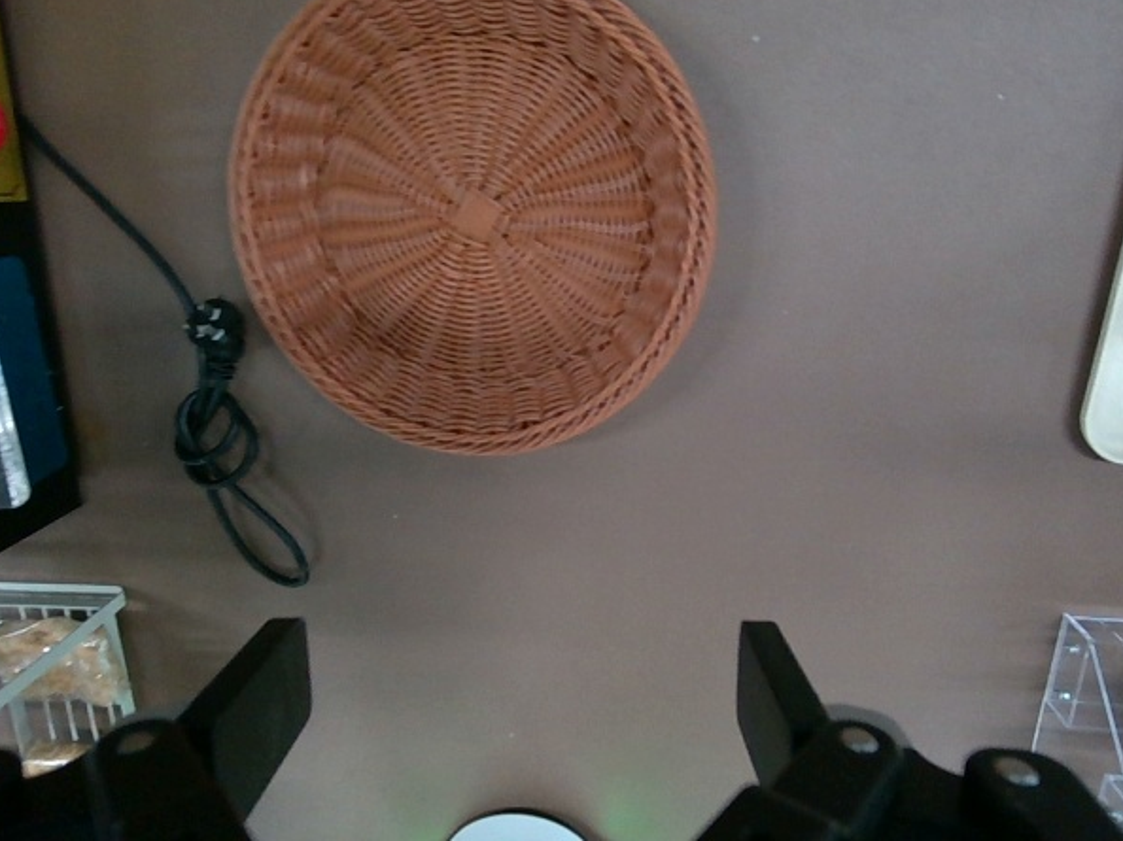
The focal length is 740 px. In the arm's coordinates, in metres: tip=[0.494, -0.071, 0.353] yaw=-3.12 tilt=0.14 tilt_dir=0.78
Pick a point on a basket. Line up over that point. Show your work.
Basket: at (473, 195)
Going straight down, the gripper lands at: (610, 349)
Error right in the picture ≈ -0.089 m
Error up in the picture ≈ 0.098 m
Picture right, in the arm's axes = (cos(yaw), sin(yaw)) = (cos(-3.12), sin(-3.12)) = (-1.000, -0.022)
Picture up, in the arm's axes = (-sin(yaw), cos(yaw)) = (0.022, -1.000)
Move = error right * picture right + error up * picture up = -0.089 * (-1.000, -0.022) + 0.098 * (0.022, -1.000) = (0.091, -0.096) m
New position = tip + move = (0.494, -0.071) + (0.091, -0.096) = (0.585, -0.167) m
Distance to move = sqrt(0.091^2 + (-0.096)^2) = 0.132 m
Lined up already (within 0.02 m)? 0.132 >= 0.02, so no
